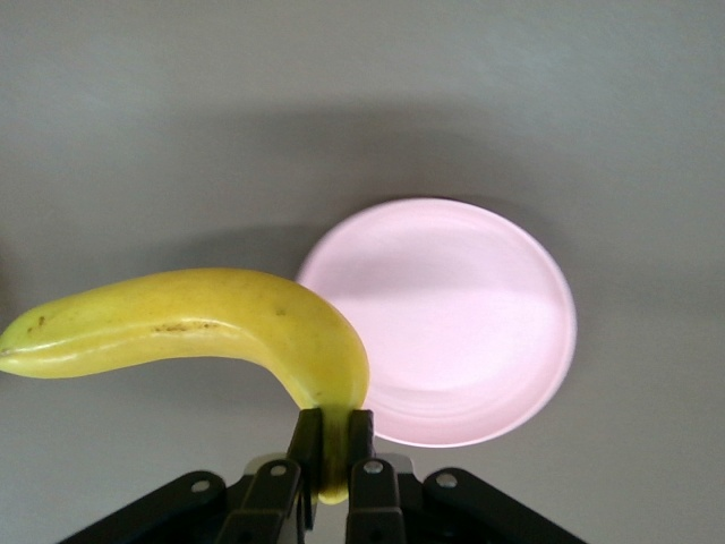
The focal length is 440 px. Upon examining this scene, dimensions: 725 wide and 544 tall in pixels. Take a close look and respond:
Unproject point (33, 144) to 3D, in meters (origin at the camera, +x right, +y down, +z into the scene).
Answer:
(-0.256, -0.100, 0.335)

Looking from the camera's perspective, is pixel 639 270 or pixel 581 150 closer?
pixel 581 150

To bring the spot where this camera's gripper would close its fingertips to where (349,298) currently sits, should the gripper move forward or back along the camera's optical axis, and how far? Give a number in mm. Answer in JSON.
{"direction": "forward", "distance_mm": 168}

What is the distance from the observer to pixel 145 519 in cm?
9.6

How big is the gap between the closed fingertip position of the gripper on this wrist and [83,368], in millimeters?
106

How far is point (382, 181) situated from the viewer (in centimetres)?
30.5

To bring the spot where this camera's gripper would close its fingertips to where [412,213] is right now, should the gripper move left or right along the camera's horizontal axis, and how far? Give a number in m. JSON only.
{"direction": "right", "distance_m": 0.043}

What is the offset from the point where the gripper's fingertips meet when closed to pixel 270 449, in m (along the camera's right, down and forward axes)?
(-0.078, 0.105, 0.246)

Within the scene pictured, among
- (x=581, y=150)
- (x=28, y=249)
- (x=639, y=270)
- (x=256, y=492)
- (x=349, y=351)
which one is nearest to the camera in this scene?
(x=256, y=492)

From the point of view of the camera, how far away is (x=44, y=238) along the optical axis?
0.365m

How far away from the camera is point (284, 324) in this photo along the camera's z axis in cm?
15.6

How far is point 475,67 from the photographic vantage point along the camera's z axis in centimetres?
27.1

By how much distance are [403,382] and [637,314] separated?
17.7 centimetres

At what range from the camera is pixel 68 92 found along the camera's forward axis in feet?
1.037

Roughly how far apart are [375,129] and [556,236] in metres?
0.143

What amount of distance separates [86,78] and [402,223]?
249mm

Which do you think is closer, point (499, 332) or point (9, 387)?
point (499, 332)

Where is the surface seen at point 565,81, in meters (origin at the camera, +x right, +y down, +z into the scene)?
(0.123, -0.118, 0.266)

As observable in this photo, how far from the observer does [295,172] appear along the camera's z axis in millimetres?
312

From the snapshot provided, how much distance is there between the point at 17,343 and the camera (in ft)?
0.555

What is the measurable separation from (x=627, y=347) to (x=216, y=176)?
1.072 ft

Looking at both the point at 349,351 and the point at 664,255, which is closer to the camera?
the point at 349,351

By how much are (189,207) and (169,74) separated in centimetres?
9.4

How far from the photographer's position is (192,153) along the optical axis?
319mm

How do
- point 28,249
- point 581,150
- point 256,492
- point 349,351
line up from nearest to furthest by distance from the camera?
1. point 256,492
2. point 349,351
3. point 581,150
4. point 28,249

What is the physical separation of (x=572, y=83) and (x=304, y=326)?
0.228 m

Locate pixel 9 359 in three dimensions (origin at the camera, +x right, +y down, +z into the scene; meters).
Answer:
(-0.139, 0.034, 0.170)
